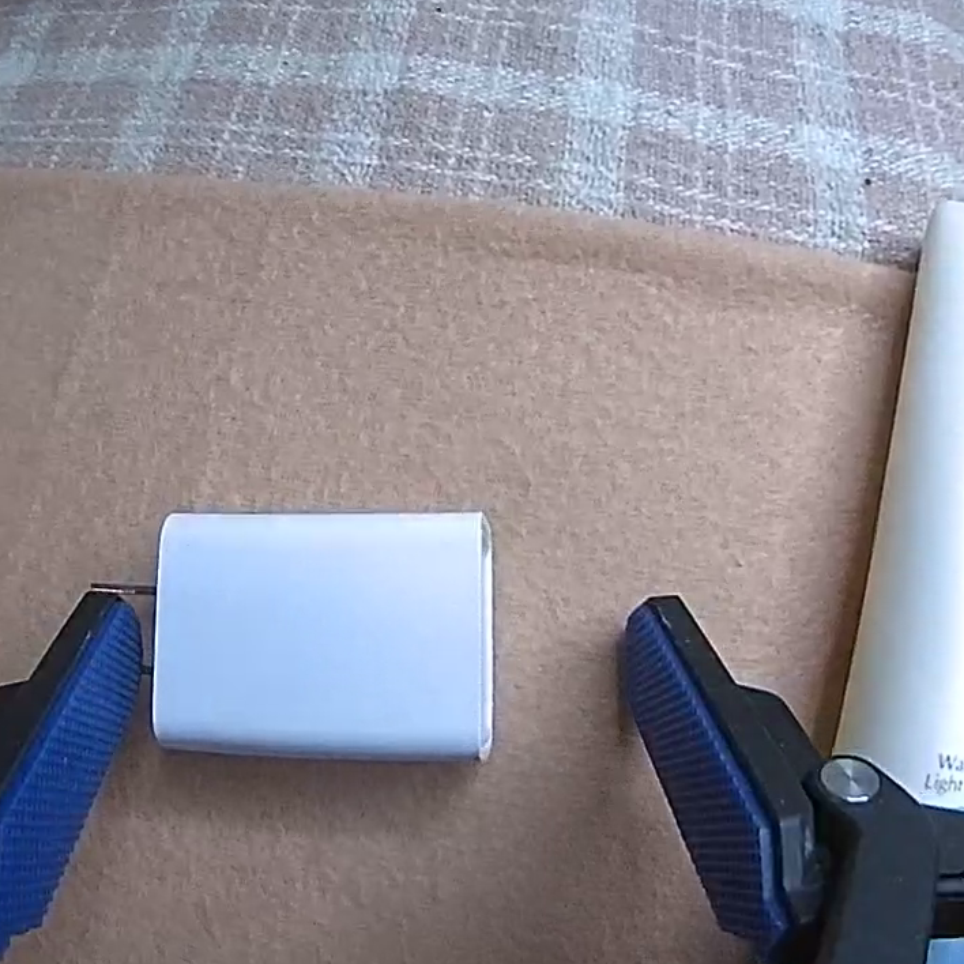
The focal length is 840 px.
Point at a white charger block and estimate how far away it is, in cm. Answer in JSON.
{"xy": [302, 635], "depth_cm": 10.9}
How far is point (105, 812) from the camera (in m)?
0.126
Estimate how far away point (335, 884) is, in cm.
11.7
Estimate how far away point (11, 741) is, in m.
0.080
